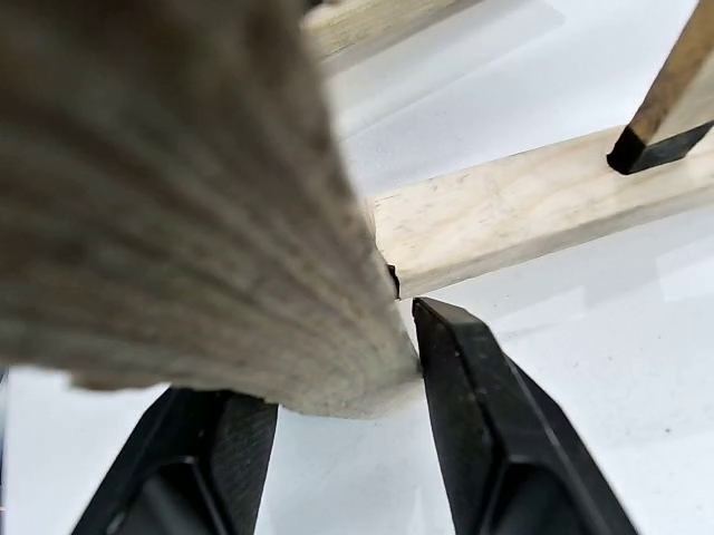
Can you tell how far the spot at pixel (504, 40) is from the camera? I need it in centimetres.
19.9 cm.

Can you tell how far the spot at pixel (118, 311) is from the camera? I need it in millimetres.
Around 46 mm.

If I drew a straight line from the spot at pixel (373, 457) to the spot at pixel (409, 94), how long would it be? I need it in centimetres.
That's roughly 19.3 cm.

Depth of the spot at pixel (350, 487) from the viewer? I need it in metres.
About 0.122 m.

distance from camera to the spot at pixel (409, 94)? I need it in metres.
That's 0.199 m.

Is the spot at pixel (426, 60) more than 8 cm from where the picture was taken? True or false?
true

